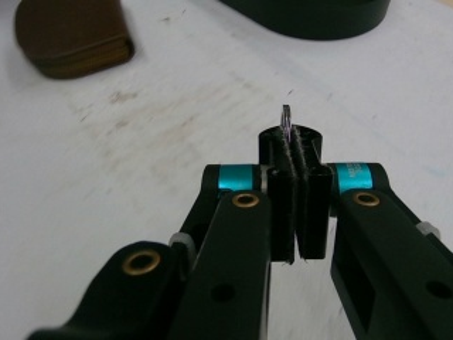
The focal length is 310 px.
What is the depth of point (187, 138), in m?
0.213
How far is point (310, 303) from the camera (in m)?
0.152
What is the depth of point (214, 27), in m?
0.297
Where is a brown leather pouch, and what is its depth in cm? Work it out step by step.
Location: (74, 41)
Edges: (17, 39), (130, 39)
Span in the image = 130 - 17 = 113 px
True span: about 8.9 cm
Depth = focal length * true span / span in the image = 310 * 8.9 / 113 = 24.4 cm
